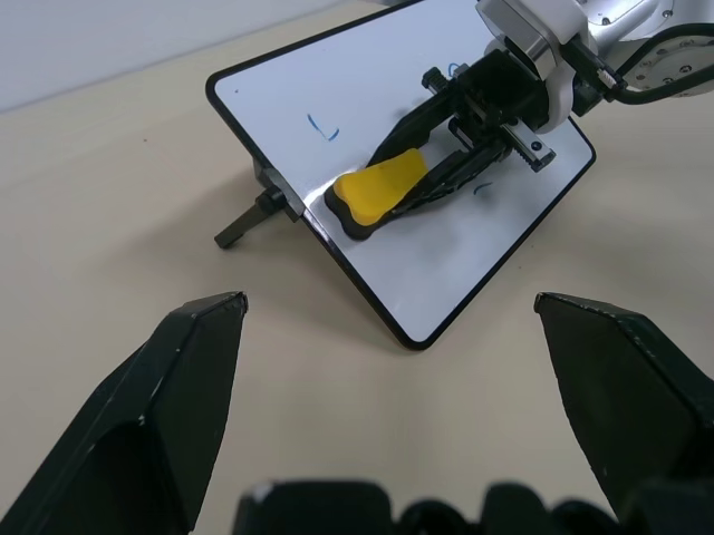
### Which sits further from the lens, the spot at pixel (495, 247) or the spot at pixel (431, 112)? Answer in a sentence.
Of the spot at pixel (431, 112) and the spot at pixel (495, 247), the one sitting further away is the spot at pixel (495, 247).

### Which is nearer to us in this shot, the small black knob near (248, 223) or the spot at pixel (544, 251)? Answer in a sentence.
The nearer to the camera, of the small black knob near (248, 223) and the spot at pixel (544, 251), is the small black knob near (248, 223).

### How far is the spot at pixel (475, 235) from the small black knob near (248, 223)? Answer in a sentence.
The 3D distance between the spot at pixel (475, 235) and the small black knob near (248, 223) comes to 5.7 inches.

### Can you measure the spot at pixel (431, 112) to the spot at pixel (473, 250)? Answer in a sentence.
In the real scene, the spot at pixel (431, 112) and the spot at pixel (473, 250) are separated by 3.6 inches, point to point.

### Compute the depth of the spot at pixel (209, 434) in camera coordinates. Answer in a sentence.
Along the camera's viewing axis, the spot at pixel (209, 434) is 3.0 inches out.

